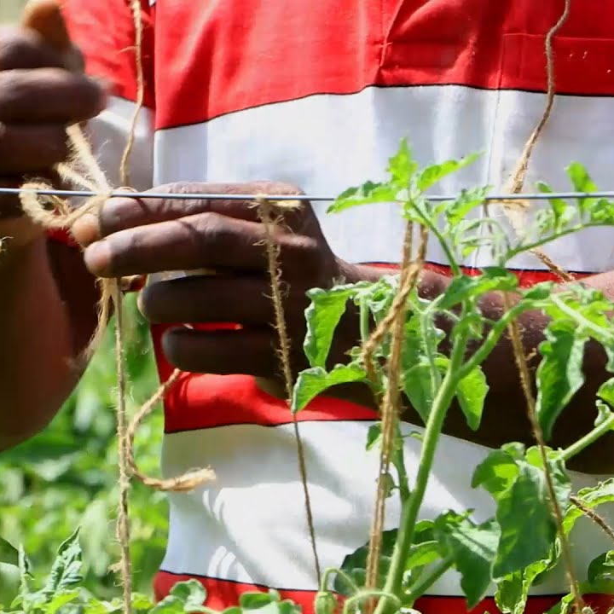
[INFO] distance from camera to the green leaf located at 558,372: 85 centimetres
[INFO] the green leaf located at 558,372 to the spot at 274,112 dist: 44 centimetres
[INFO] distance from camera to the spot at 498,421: 112 centimetres
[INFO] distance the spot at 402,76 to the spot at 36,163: 24 centimetres
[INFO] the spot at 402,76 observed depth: 120 centimetres
